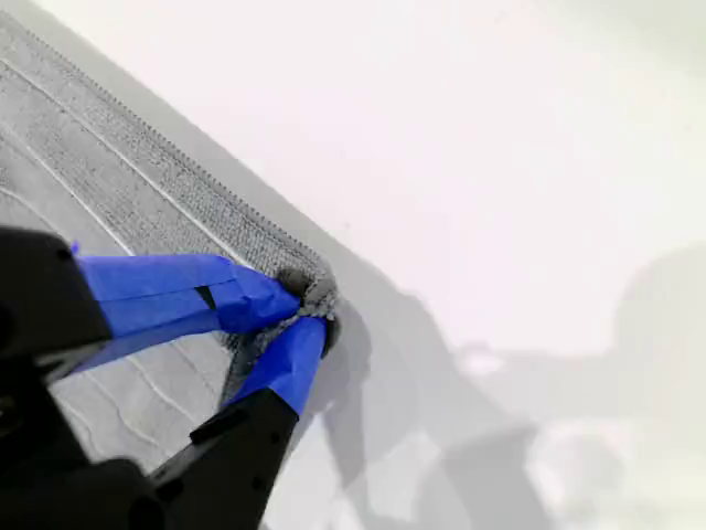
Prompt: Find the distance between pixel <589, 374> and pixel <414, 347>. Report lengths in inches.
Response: I'd say 2.2 in.

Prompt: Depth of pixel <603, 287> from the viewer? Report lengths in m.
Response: Roughly 0.152 m from the viewpoint.

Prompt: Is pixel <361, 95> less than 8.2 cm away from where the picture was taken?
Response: No

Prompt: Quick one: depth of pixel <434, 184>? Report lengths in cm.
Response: Roughly 16.8 cm from the viewpoint.

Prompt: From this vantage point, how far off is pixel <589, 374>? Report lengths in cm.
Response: I'd estimate 15.6 cm.

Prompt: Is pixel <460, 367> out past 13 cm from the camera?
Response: Yes

